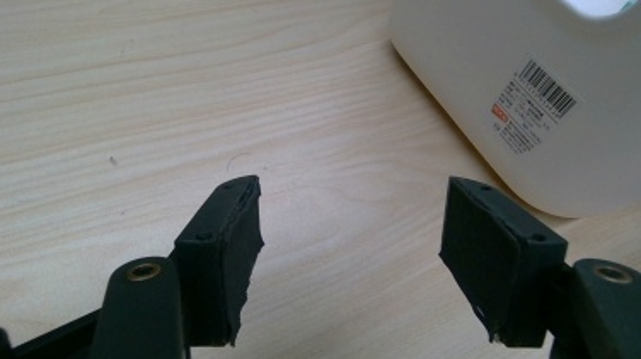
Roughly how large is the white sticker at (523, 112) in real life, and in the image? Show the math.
Actual size ≈ 3.3 cm
Opposite edges: (501, 136), (555, 79)
Apparent size = √((555 - 501)² + (136 - 79)²) = 79 px
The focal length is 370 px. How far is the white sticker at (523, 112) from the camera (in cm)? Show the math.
Depth = focal length × actual size / apparent size = 370 × 3.3 / 79 = 15.5 cm
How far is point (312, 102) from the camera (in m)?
0.206
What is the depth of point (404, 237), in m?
0.168
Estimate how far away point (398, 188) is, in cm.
18.2
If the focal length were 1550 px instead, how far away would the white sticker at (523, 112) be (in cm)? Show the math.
Depth = focal length × actual size / apparent size = 1550 × 3.3 / 79 = 64.7 cm
